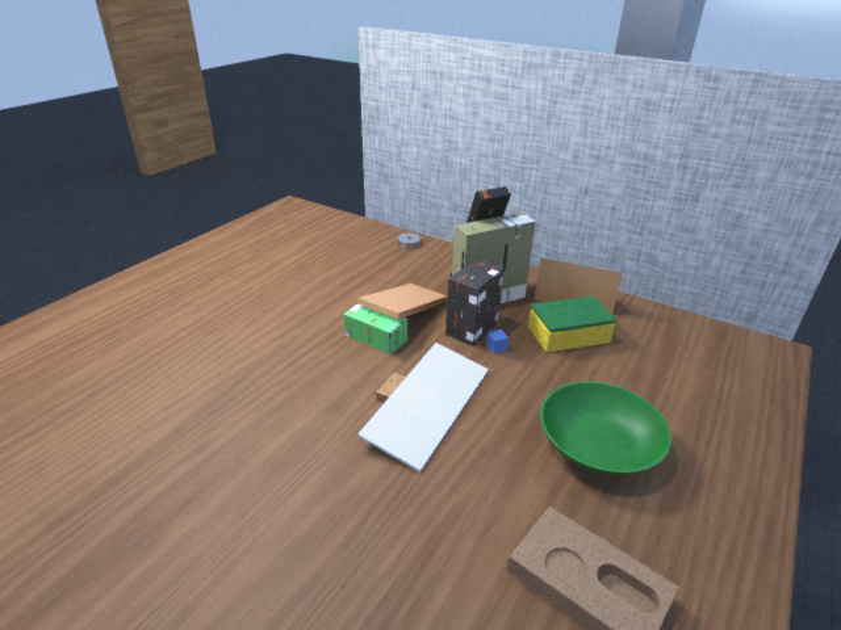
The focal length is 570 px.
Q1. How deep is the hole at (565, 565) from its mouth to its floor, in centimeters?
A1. 0.4 cm

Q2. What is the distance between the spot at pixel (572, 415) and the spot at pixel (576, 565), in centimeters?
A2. 18.9 cm

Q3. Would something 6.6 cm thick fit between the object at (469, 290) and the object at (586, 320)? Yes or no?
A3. no

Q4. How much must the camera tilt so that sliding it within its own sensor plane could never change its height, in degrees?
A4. 56 degrees

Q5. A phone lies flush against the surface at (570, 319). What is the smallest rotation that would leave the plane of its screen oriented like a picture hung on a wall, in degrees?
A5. 88 degrees

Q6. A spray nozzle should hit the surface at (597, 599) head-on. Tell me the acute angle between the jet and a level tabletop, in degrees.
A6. 90 degrees

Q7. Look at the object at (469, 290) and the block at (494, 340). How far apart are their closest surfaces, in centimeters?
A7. 1.2 cm

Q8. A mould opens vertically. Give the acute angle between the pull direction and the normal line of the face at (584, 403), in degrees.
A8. 42 degrees

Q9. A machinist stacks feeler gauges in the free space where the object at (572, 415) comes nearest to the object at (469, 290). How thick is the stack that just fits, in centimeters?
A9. 14.1 cm

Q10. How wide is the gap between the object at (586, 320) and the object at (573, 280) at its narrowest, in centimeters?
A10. 2.1 cm

